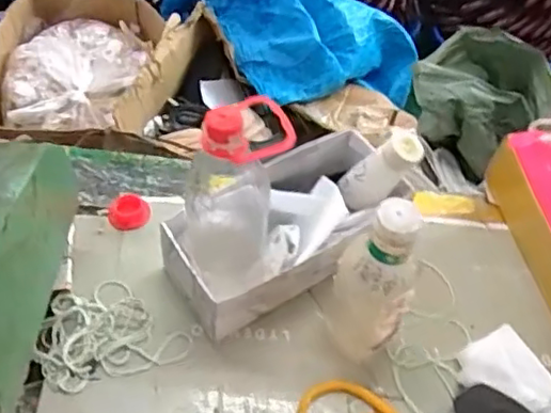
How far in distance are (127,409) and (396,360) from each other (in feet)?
0.95

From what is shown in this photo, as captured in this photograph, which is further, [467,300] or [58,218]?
[467,300]

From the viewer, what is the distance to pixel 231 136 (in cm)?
51.5

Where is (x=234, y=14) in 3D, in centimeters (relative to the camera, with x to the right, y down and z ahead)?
(-10.4, -47.9, 156.8)

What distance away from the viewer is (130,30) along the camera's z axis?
1520mm

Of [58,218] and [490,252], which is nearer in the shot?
[58,218]

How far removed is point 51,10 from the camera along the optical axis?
148.4 centimetres

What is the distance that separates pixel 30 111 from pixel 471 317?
3.175 feet

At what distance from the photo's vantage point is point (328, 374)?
2.355 feet

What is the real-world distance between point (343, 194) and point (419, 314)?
16.1cm

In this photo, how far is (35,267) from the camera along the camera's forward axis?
24.04 inches

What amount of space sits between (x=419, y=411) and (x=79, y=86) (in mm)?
1003

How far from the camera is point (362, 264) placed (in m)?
0.61

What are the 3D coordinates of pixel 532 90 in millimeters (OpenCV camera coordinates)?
(442, -205, 1141)

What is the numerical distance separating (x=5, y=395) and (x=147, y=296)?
9.03 inches

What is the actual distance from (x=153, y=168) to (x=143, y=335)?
23.8 centimetres

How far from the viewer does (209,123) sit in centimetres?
51.0

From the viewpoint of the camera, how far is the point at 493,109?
43.19 inches

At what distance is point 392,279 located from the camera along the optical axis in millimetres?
608

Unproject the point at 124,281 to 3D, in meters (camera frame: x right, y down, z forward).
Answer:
(-0.180, 0.086, 0.768)
